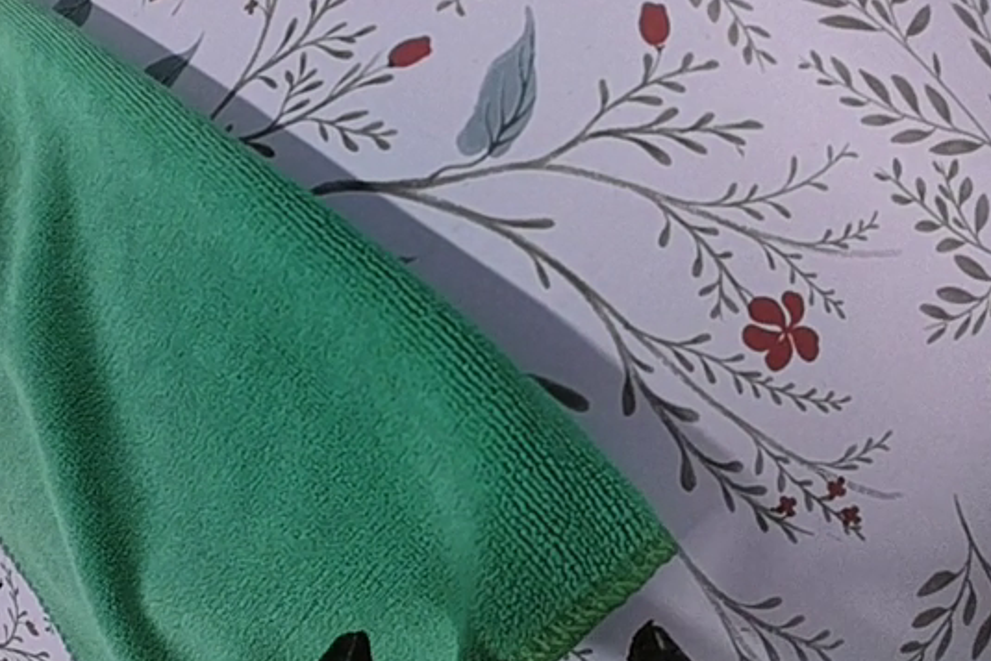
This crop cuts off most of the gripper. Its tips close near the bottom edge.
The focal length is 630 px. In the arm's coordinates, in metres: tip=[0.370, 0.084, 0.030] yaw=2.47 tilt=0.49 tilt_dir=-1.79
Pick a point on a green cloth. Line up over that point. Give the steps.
Green cloth: pixel (236, 443)
Going straight down, the gripper lands at: (512, 634)
Gap right in the image ≈ -0.060 m
Gap up in the image ≈ 0.032 m
Image right, in the arm's axes = (cos(yaw), sin(yaw)) = (cos(2.47), sin(2.47)) = (-0.783, 0.622)
Image up, in the arm's axes = (-sin(yaw), cos(yaw)) = (-0.622, -0.783)
Move = gap right × image right + gap up × image up = -0.060 × (-0.783, 0.622) + 0.032 × (-0.622, -0.783) = (0.027, -0.062) m
Goal = tip + move = (0.370, 0.084) + (0.027, -0.062) = (0.397, 0.022) m
Length of the move = √(0.027² + (-0.062)²) = 0.068 m
Lined up already (within 0.02 m)? 0.068 ≥ 0.02, so no
